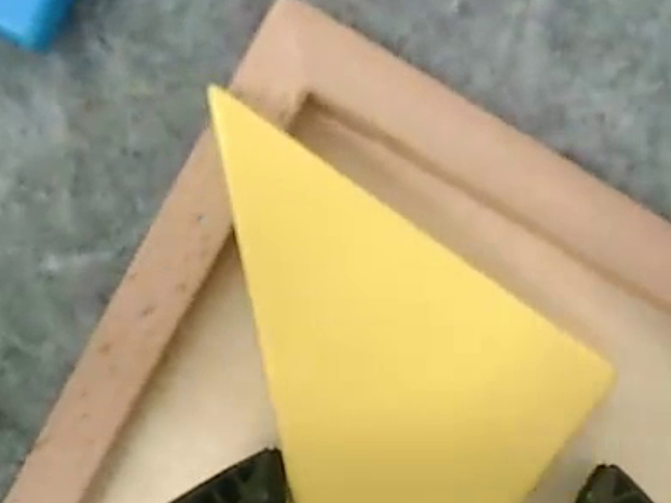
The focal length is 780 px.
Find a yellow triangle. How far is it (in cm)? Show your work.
Location: (428, 395)
Opposite edges: (274, 405), (576, 341)
Size in pixels = sqrt((576 - 274)**2 + (405 - 341)**2) = 309 px
Physical size ~ 4.5 cm
Distance from the camera = focal length * physical size / size in pixels = 780 * 4.5 / 309 = 11.4 cm
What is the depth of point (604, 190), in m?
0.114
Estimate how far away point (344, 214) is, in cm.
10.9
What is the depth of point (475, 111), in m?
0.111
